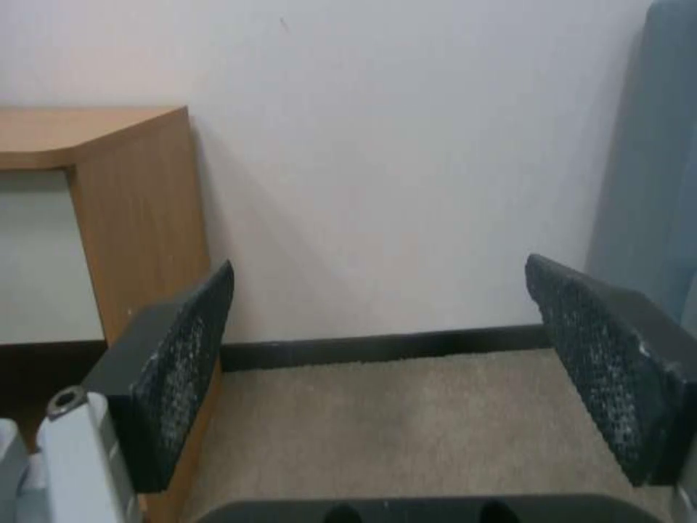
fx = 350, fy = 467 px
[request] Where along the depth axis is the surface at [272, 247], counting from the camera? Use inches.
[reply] 29
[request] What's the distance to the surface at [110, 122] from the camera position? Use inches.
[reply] 19
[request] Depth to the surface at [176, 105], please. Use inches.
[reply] 25
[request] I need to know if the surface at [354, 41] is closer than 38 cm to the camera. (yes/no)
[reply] no
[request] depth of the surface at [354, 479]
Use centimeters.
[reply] 60
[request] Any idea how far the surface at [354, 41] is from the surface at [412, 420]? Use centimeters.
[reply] 55
